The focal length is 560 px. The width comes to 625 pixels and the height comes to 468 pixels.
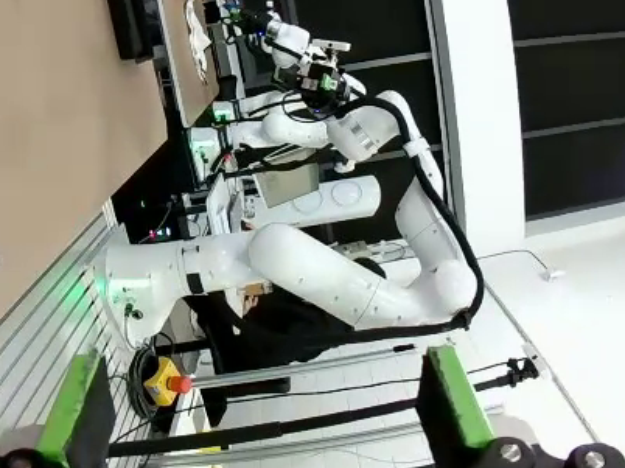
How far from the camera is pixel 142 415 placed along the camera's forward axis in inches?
41.45

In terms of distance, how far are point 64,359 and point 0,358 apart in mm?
177

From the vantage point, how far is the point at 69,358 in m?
0.828

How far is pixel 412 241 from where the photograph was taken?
1.146 m

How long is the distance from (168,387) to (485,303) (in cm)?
376.7

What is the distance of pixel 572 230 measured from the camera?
5.287 metres

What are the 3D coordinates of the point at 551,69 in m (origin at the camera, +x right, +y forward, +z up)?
(2.288, 4.874, 1.527)

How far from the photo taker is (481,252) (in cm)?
529.9

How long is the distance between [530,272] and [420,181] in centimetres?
405.6

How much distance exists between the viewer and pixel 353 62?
4.893 metres

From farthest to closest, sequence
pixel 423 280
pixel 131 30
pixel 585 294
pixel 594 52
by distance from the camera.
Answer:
1. pixel 594 52
2. pixel 585 294
3. pixel 423 280
4. pixel 131 30

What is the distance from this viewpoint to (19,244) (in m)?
0.466

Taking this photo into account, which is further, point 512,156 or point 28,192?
point 512,156

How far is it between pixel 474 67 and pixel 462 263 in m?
4.014

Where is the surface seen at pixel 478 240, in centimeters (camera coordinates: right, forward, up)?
(158.5, 524.3, -6.9)

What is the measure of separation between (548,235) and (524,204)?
461 mm

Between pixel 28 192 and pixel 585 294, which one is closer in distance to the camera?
pixel 28 192

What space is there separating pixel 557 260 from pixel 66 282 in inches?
188.61

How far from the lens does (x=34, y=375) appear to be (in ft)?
2.341

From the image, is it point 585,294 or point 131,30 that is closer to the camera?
point 131,30

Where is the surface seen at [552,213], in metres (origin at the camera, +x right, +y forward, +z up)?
(2.486, 5.474, 0.185)

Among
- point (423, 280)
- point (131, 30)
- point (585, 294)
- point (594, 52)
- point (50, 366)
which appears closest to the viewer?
point (50, 366)

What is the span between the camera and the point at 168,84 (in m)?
1.920
